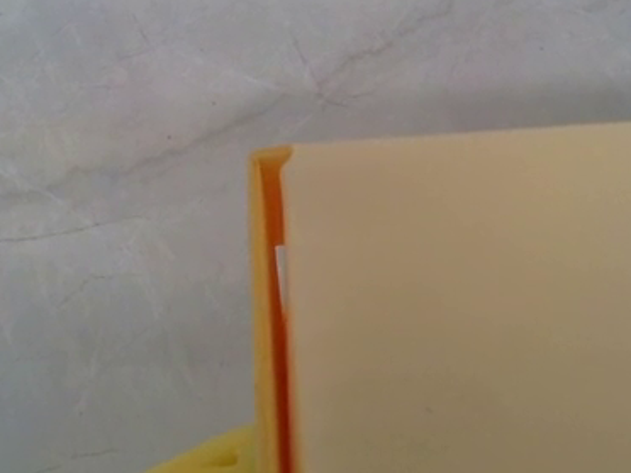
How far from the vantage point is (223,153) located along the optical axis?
6.99 inches

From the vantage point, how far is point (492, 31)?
0.638 ft

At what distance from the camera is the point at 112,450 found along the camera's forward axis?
14.3 centimetres

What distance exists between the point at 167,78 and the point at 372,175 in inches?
5.86

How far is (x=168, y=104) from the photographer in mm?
185

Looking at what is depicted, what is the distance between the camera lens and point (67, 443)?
144 millimetres

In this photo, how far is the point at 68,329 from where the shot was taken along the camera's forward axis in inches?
6.14

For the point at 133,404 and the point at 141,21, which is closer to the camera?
the point at 133,404

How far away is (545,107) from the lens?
18.2 cm

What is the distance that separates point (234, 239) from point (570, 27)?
0.117m

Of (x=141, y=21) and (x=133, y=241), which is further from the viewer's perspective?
(x=141, y=21)

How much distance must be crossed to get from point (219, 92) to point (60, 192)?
0.168ft

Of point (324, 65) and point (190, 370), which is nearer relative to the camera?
point (190, 370)

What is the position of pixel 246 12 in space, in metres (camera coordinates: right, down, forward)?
(-0.021, -0.068, 0.200)

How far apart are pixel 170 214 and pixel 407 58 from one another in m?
0.081

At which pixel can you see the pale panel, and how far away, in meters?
(563, 368), 0.047 meters

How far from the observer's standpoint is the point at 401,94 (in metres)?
0.185

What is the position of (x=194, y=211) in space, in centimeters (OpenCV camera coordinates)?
(-3.1, -0.7, 17.0)
